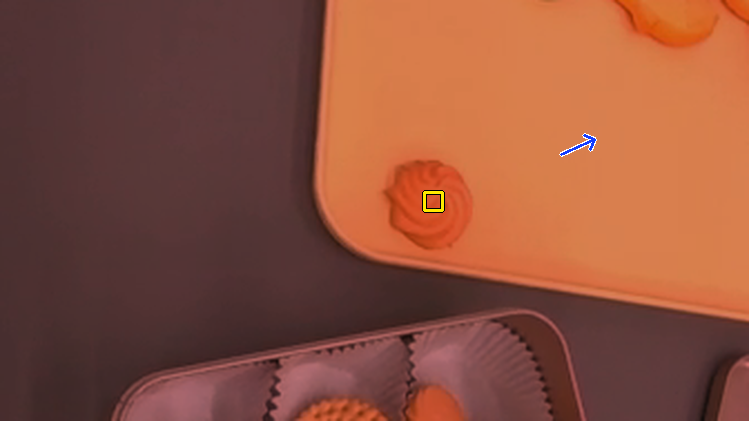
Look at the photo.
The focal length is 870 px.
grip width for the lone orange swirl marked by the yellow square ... 4 centimetres
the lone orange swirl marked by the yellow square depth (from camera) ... 39 centimetres
